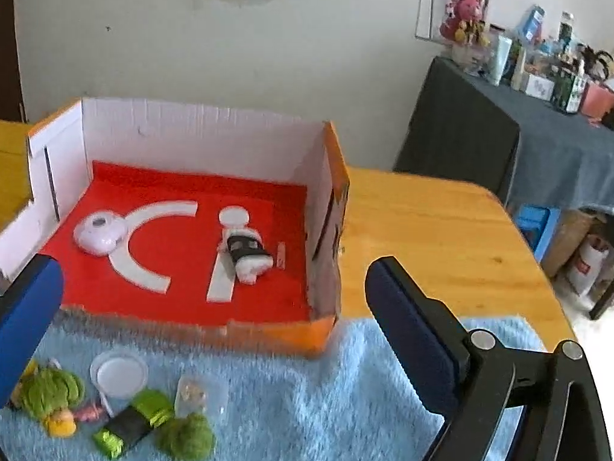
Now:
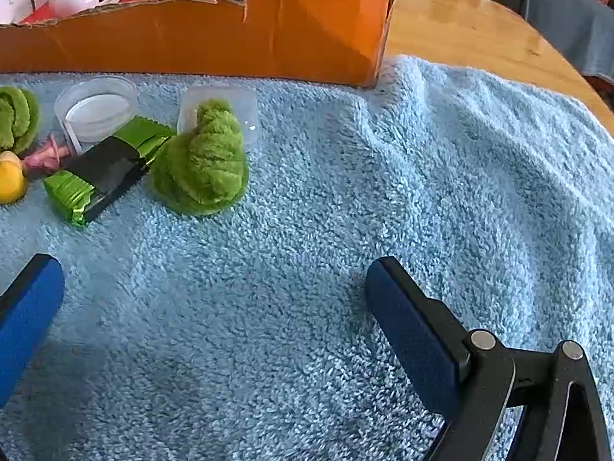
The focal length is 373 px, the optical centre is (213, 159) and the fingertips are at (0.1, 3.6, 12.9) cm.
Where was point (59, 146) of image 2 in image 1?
[96, 405]
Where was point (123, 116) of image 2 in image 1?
[137, 381]
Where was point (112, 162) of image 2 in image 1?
[133, 422]
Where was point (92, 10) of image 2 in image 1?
[116, 305]
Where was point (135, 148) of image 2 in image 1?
[147, 418]
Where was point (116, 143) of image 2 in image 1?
[135, 411]
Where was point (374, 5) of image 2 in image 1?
[322, 324]
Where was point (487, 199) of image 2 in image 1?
[377, 452]
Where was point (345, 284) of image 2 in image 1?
out of view
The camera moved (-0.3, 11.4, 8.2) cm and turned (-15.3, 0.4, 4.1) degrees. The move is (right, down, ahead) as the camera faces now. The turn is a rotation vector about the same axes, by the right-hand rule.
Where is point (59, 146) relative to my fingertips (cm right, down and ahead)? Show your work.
Same point in image 1: (96, 405)
Lens distortion: too large to triangulate
Depth by eye ≈ 14.7 cm
Right of the camera ≈ -6.5 cm
Down from the camera ≈ -0.6 cm
Offset = (right, down, depth) - fingertips = (-6.5, -0.6, 14.7) - (0.1, 3.6, 12.9) = (-6.6, -4.2, 1.8) cm
Would closing now pinch that exact spot? no
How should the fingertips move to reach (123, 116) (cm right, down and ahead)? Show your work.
Same point in image 1: (137, 381)
Lens distortion: too large to triangulate
Depth by eye ≈ 16.9 cm
Right of the camera = (x - centre x) · depth / focal length = (123 - 213) · 16.9 / 373 = -4.1 cm
Down from the camera = (y - centre y) · depth / focal length = (116 - 159) · 16.9 / 373 = -1.9 cm
Offset = (right, down, depth) - fingertips = (-4.1, -1.9, 16.9) - (0.1, 3.6, 12.9) = (-4.2, -5.5, 4.0) cm
Would closing now pinch that exact spot? no
